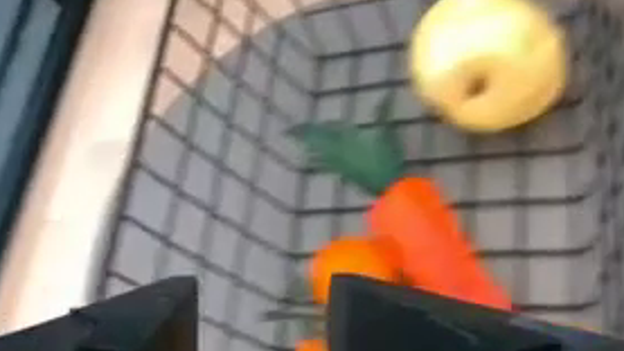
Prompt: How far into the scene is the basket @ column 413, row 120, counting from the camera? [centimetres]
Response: 46.3 cm

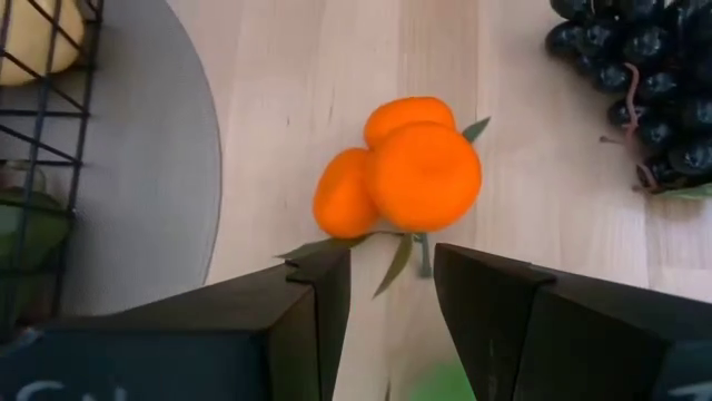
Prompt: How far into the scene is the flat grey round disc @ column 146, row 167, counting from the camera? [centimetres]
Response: 20.4 cm

